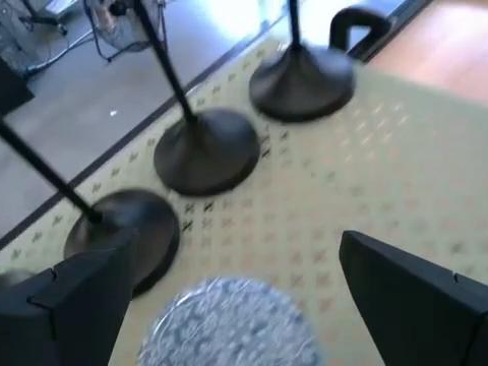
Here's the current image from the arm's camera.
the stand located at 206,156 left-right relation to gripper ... Left.
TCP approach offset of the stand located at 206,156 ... 8 cm.
